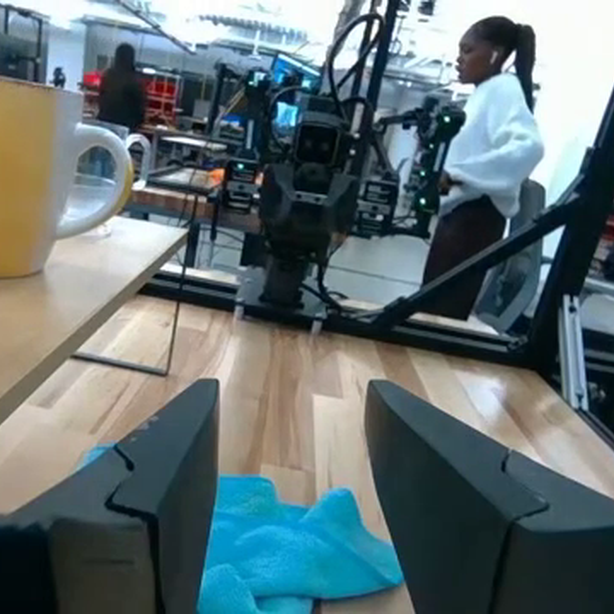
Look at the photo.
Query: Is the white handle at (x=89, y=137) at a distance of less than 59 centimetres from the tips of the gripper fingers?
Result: yes
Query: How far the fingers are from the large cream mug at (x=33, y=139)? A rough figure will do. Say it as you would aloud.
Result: twenty-two centimetres
